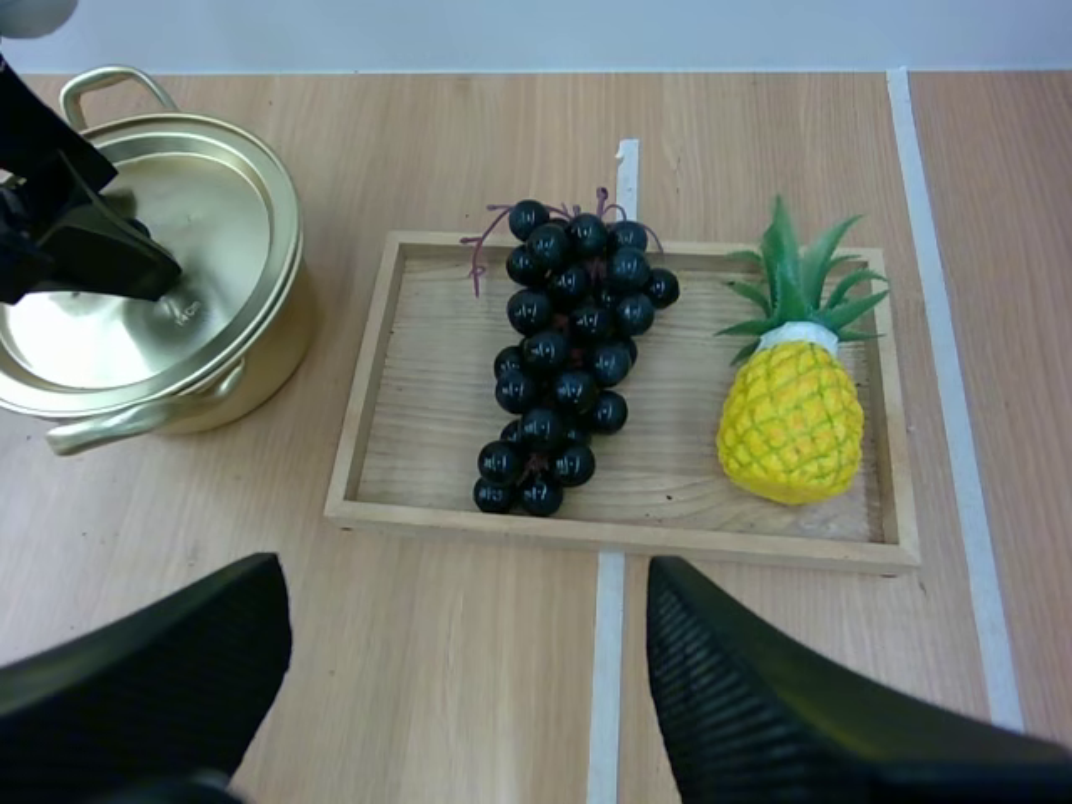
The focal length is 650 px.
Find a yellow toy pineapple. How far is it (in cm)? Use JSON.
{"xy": [791, 427], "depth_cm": 25.1}
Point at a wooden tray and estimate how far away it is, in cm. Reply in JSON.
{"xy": [422, 411], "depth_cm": 33.0}
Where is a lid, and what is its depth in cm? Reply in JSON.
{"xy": [213, 196], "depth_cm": 31.2}
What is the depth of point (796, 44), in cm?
38.9
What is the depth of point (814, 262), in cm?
29.1
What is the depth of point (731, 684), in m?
0.077
